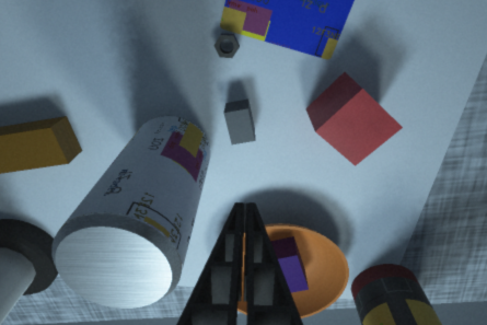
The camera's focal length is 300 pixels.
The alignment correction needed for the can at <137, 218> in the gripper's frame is 5.1 cm left and 0.8 cm down.
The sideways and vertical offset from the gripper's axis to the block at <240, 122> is 0.6 cm left and 0.1 cm up.
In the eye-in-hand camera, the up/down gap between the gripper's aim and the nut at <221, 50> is 5.2 cm up.
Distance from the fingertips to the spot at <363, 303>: 24.4 cm.
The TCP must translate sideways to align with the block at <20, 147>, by 18.2 cm left.
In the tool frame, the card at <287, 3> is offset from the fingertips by 2.7 cm right, 8.4 cm up and 11.9 cm forward.
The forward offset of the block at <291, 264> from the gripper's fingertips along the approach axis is 9.9 cm.
